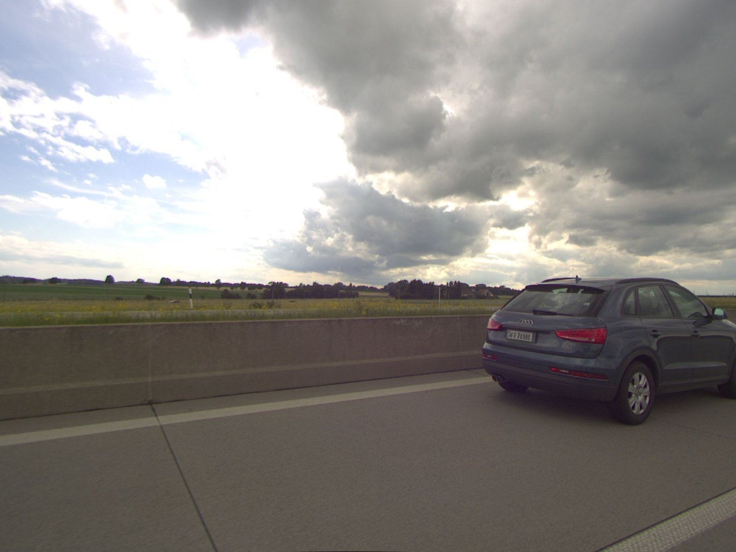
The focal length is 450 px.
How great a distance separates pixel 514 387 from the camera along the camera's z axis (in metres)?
4.01

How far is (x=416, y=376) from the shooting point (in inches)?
138

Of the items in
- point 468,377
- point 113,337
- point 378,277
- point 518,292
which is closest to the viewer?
point 468,377

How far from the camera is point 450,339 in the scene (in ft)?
12.0

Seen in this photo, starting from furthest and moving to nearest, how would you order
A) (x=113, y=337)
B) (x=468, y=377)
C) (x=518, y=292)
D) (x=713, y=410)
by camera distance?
(x=713, y=410), (x=113, y=337), (x=518, y=292), (x=468, y=377)

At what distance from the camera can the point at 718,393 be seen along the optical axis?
6406 millimetres

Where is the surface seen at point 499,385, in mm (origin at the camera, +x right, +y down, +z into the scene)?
(1141, 911, 3965)

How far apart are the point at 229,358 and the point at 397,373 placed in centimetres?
308

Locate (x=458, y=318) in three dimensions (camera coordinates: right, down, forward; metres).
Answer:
(0.77, 0.35, 3.89)

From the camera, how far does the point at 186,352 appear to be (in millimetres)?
5562

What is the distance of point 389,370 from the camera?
3.62 meters

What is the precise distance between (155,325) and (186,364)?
595 millimetres

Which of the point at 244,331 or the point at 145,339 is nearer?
the point at 145,339

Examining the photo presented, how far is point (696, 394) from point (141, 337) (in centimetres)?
737

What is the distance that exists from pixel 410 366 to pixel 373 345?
0.36 m

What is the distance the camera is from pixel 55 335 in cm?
489

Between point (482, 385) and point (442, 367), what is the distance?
0.47 meters

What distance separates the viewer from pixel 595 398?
15.2ft

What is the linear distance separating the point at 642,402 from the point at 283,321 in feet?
14.5

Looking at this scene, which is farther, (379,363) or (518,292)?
(518,292)

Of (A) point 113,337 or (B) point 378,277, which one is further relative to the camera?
(A) point 113,337

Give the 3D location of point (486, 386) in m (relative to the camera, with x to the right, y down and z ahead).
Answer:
(1.00, 0.89, 3.83)

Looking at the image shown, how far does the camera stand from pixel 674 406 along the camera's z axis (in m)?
5.62
